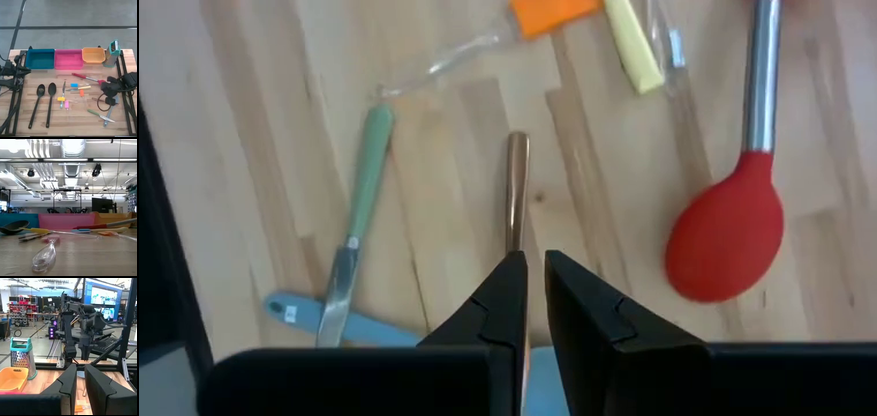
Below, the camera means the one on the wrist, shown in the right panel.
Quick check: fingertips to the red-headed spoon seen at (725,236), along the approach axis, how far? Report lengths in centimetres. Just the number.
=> 12.7
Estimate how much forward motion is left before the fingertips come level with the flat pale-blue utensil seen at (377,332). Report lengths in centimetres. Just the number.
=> 13.1
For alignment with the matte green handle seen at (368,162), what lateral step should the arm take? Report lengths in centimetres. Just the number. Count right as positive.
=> -11.1
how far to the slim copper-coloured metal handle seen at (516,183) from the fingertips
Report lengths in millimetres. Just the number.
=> 166
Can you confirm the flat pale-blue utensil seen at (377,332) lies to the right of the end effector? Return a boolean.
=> false
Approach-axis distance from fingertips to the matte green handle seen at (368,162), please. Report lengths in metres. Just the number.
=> 0.170
